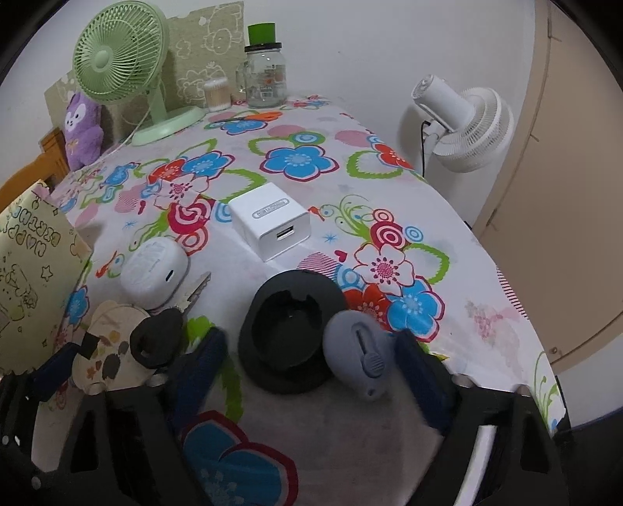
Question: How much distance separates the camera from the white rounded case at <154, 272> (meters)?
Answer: 0.125 meters

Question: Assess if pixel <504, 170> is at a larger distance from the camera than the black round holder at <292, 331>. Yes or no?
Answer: yes

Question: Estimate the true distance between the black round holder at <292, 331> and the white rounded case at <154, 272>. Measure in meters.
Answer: 0.092 meters

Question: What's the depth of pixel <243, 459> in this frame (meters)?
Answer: 0.083 meters

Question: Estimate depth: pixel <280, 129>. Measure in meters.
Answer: 0.303 meters

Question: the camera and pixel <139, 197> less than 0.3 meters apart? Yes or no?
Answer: yes

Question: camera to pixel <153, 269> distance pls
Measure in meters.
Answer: 0.127 meters

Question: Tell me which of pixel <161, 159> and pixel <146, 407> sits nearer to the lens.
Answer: pixel <146, 407>

